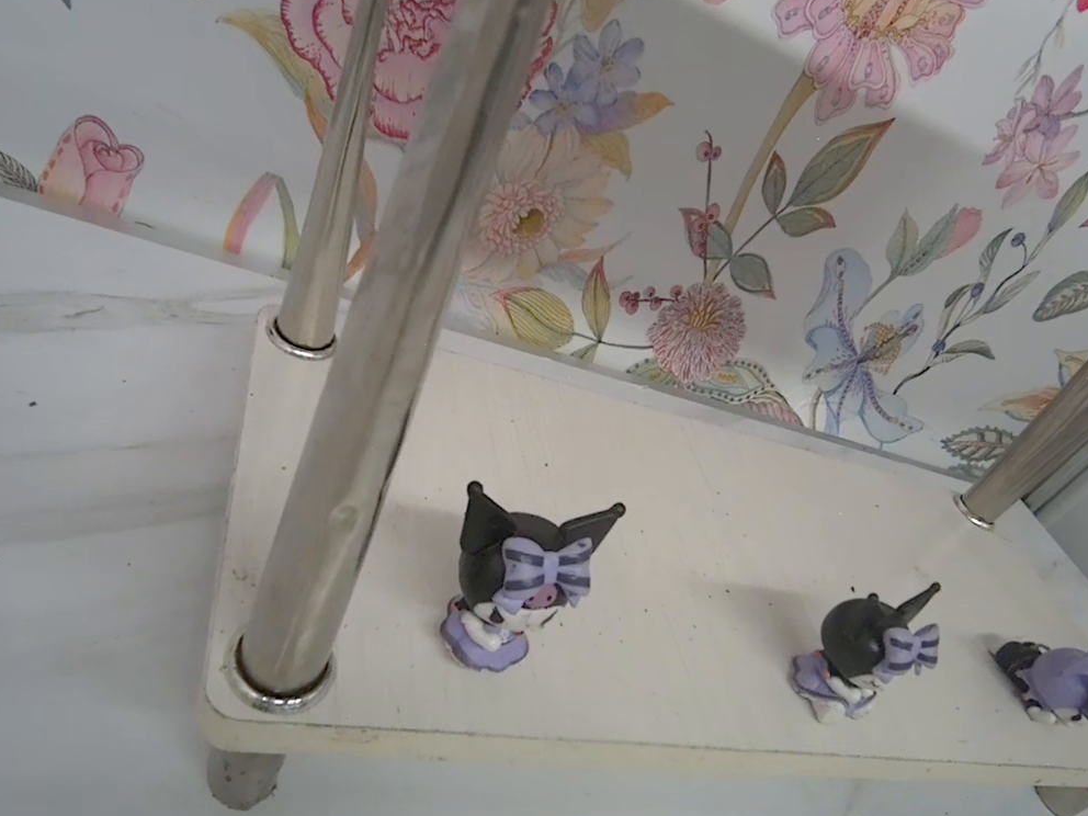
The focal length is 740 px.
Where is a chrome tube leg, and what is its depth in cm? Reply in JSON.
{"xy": [484, 67], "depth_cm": 11.4}
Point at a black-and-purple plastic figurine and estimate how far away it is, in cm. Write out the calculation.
Location: (520, 556)
Edges: (458, 569), (586, 593)
Apparent size = √((586 − 458)² + (593 − 569)²) = 130 px
Physical size ≈ 3.9 cm
Distance = focal length × physical size ÷ apparent size = 740 × 3.9 ÷ 130 = 22.2 cm
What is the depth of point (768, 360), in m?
0.67
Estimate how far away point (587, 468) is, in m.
0.35
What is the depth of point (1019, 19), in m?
0.51
